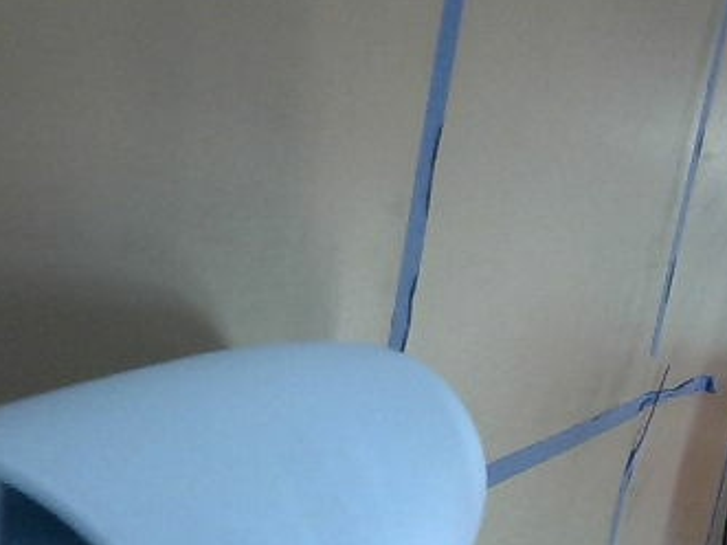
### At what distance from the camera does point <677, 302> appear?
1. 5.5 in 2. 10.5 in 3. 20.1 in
3

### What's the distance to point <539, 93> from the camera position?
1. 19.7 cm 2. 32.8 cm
2

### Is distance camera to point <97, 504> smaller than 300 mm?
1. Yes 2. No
1

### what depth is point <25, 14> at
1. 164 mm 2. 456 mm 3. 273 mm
1

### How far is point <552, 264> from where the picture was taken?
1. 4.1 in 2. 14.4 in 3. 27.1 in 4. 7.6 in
2

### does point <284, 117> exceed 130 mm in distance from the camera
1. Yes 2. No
1

